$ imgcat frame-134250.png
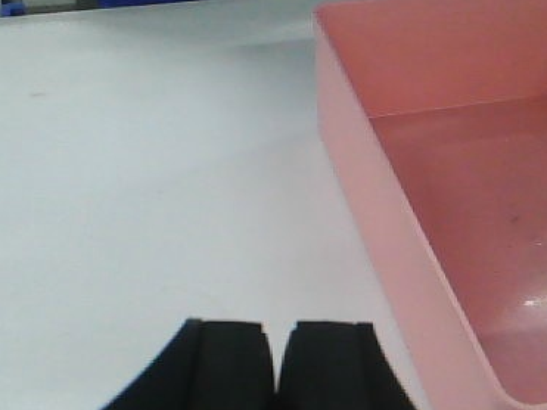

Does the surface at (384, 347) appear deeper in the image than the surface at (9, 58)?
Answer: nope
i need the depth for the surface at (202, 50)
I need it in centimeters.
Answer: roughly 57.2 cm
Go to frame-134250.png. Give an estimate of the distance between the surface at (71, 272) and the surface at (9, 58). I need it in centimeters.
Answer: roughly 21.2 cm
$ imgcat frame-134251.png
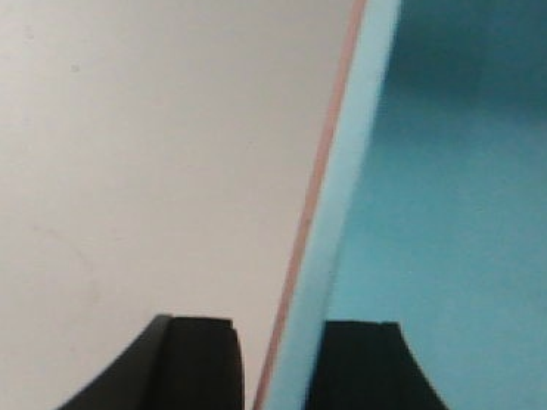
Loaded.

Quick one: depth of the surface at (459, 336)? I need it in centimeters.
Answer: roughly 19.8 cm
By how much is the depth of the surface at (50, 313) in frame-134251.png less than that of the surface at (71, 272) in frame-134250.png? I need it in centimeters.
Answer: 12.9 cm
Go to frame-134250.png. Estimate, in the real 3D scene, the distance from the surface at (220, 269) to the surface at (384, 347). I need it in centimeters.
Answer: roughly 10.5 cm
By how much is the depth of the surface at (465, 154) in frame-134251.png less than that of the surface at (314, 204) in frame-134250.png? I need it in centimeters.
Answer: 26.8 cm
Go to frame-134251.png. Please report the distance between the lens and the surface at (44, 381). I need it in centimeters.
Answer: roughly 28.9 cm
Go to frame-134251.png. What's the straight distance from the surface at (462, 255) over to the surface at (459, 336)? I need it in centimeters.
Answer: roughly 2.2 cm
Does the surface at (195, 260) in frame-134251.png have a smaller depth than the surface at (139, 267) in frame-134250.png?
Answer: yep
